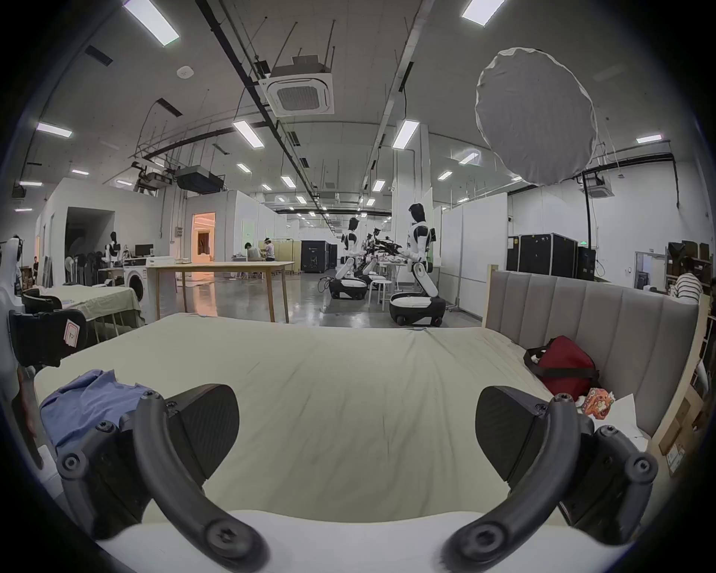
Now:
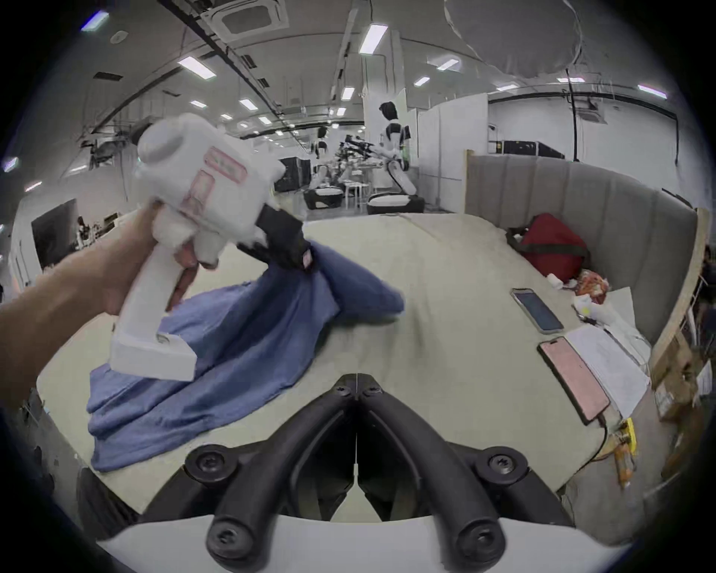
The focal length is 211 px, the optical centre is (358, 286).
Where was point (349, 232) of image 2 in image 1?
[379, 349]
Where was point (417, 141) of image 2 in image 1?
[440, 240]
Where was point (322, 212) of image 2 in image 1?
[345, 303]
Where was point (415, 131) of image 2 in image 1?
[439, 230]
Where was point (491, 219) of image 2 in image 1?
[511, 335]
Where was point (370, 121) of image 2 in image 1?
[398, 217]
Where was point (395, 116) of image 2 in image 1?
[423, 219]
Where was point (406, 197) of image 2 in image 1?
[428, 299]
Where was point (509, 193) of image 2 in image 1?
[529, 312]
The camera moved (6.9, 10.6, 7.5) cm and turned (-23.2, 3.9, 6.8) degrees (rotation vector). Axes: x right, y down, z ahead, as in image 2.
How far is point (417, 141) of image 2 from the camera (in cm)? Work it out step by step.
In image 1: (440, 240)
Lens distortion: too large to triangulate
Depth ≈ 325.0 cm
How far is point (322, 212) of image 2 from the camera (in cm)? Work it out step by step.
In image 1: (345, 303)
Lens distortion: small
Without the rotation = (345, 303) rotated by (23.2, -3.9, -6.8) degrees = (326, 217)
Parallax in y = 217 − 212 = 5 px, too small to triangulate
Depth ≈ 354.0 cm
